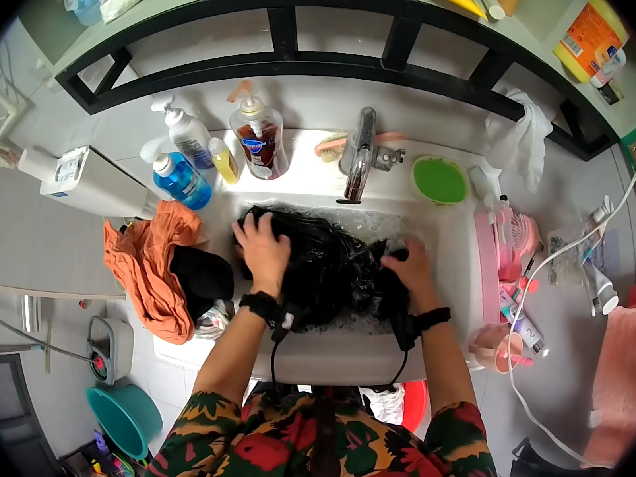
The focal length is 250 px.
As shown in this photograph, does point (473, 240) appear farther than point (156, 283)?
Yes

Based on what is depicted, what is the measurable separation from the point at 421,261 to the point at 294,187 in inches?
11.61

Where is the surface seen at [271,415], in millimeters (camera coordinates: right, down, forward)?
(-73, 278, 303)

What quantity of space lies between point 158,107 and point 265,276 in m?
0.322

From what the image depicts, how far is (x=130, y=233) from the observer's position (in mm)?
325

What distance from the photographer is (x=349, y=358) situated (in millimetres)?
393

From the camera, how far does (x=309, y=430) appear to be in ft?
0.709

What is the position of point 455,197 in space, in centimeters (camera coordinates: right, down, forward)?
(33.2, -9.9, 51.8)

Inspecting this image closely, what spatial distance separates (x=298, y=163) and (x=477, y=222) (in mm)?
417

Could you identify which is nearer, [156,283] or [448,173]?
[156,283]

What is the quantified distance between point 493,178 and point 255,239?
57.4 centimetres

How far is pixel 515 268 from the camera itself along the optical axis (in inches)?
15.00

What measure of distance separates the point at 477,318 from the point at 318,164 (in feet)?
1.570

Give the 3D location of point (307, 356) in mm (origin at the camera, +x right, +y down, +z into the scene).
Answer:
(-18, 207, 394)

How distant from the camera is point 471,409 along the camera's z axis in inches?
8.81

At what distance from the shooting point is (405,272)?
1.369 ft

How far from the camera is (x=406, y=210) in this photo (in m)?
0.555

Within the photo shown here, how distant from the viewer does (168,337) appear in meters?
0.288

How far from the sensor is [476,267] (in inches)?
17.61

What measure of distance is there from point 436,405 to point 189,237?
1.574 feet
